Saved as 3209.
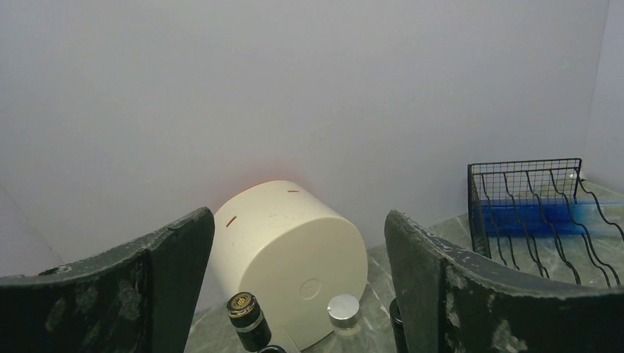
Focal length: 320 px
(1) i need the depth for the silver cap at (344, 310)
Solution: 31.2 cm
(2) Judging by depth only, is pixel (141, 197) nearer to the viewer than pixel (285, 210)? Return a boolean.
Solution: False
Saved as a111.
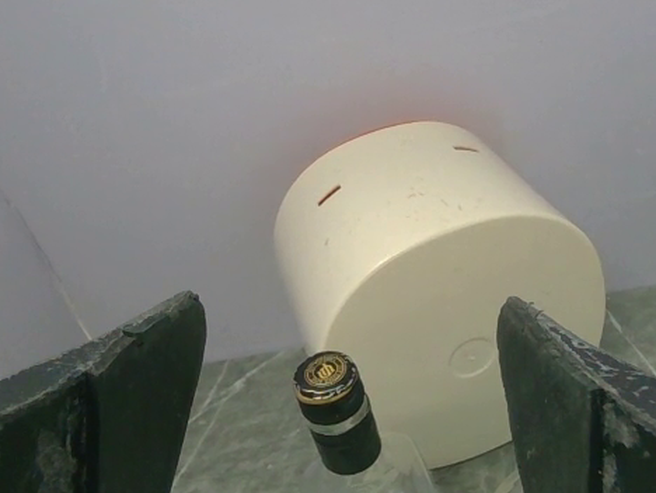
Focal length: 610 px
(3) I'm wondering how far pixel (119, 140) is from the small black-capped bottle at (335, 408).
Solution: 42.1 cm
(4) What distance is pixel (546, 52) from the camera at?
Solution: 51.3 cm
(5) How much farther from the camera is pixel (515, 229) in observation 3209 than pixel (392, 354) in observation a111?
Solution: 22.5 cm
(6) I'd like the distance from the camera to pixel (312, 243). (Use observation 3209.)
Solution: 46.0 cm
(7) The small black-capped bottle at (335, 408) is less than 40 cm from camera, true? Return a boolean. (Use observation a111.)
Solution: True
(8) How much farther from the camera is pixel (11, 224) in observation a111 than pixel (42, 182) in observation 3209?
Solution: 10.4 cm
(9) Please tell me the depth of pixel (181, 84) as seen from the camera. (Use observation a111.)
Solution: 55.1 cm
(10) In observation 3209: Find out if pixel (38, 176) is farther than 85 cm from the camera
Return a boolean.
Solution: False
